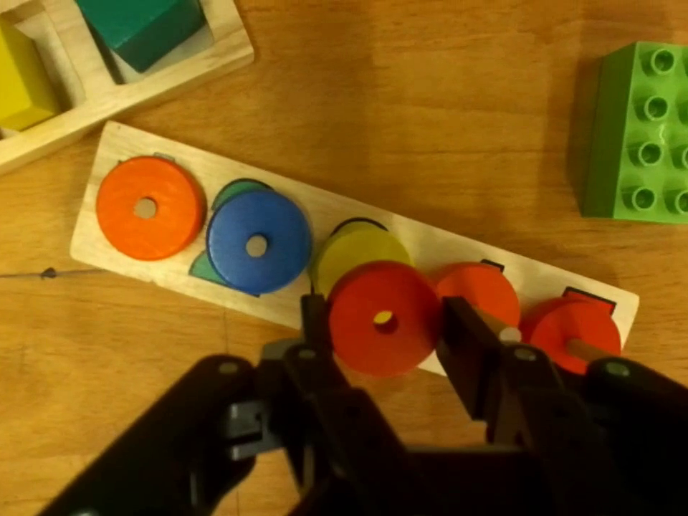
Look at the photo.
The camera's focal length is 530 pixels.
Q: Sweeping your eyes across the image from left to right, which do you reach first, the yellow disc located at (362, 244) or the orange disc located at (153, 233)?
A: the orange disc
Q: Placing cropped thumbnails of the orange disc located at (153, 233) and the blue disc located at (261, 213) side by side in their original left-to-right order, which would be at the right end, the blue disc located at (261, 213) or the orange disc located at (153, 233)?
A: the blue disc
